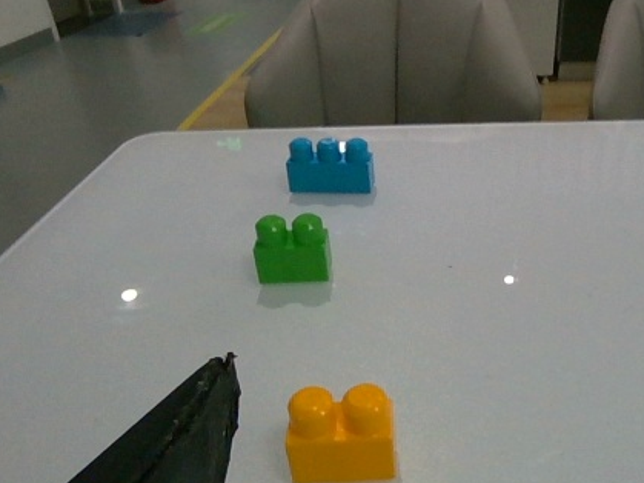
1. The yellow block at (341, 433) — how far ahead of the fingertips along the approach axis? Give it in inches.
6.7 in
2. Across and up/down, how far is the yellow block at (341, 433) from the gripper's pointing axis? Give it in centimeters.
left by 5.1 cm and down by 21.7 cm
